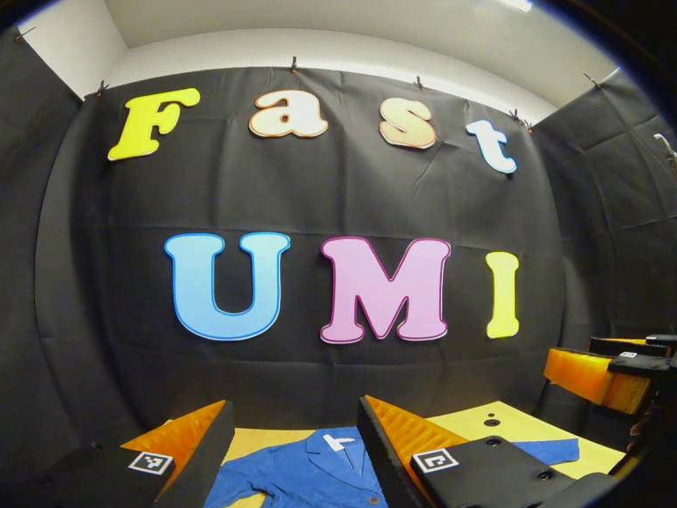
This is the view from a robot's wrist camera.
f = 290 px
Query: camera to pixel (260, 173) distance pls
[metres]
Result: 0.727 metres
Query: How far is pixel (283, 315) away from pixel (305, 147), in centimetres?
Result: 53.5 centimetres
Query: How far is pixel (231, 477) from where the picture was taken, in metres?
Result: 0.391 metres
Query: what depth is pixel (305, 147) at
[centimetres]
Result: 75.4 centimetres
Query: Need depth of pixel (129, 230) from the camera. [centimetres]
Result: 65.3 centimetres
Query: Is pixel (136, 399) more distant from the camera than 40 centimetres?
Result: Yep
